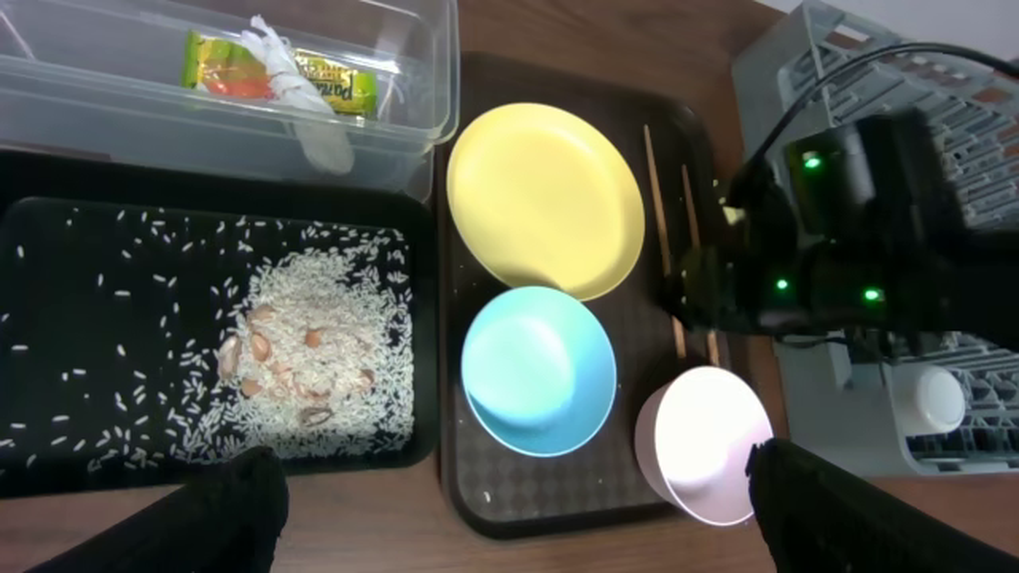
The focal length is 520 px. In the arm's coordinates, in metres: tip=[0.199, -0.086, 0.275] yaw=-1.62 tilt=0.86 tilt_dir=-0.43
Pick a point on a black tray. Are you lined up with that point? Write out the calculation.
Black tray: at (46, 239)
Spot straight below the gripper: (343, 459)
Offset right in the image ≈ -0.187 m
Offset up in the image ≈ 0.125 m
Image right, in the arm's axes = (cos(yaw), sin(yaw)) = (cos(-1.62), sin(-1.62)) = (-0.049, -0.999)
Image up, in the arm's axes = (-sin(yaw), cos(yaw)) = (0.999, -0.049)
Move = offset right × image right + offset up × image up = -0.187 × (-0.049, -0.999) + 0.125 × (0.999, -0.049) = (0.134, 0.181) m
New position = tip + move = (0.199, -0.086) + (0.134, 0.181) = (0.333, 0.095) m
Length of the move = √(0.134² + 0.181²) = 0.225 m
Lined up (within 0.02 m)? 0.225 ≥ 0.02, so no
